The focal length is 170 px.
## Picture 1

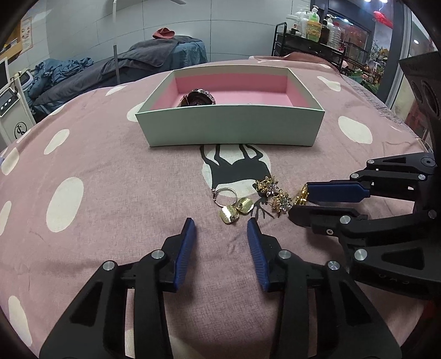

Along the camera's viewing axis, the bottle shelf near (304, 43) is 56.9 centimeters out.
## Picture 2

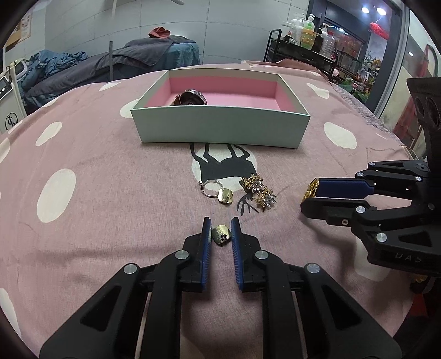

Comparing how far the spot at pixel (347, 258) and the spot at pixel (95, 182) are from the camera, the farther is the spot at pixel (95, 182).
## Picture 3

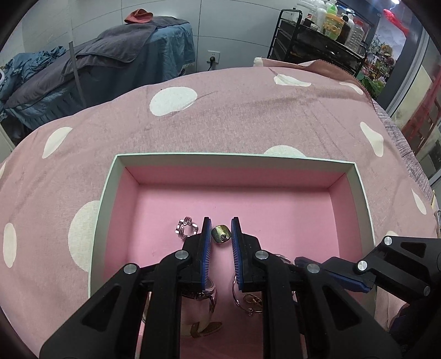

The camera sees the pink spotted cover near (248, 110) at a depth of 19.6 centimeters.
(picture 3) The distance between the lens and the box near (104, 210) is 9.5 centimeters.
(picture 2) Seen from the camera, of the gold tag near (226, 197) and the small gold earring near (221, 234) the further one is the gold tag.
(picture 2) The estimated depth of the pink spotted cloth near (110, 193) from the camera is 13.5 centimeters.
